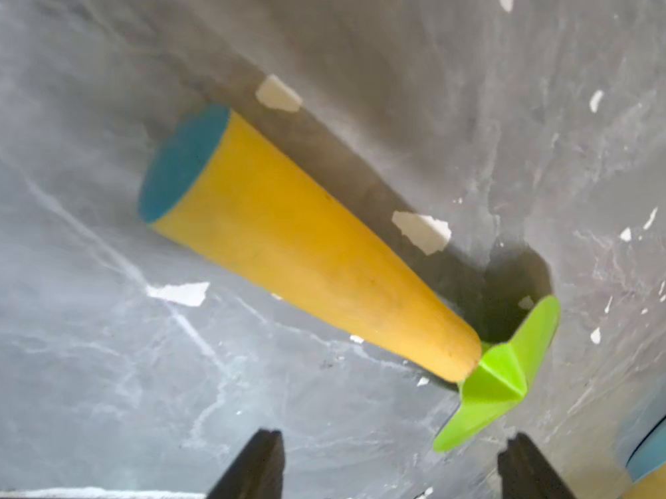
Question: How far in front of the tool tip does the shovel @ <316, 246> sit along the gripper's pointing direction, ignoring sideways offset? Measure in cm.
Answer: about 1.5 centimetres

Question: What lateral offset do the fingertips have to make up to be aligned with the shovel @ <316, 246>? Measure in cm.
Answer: left: 1.3 centimetres

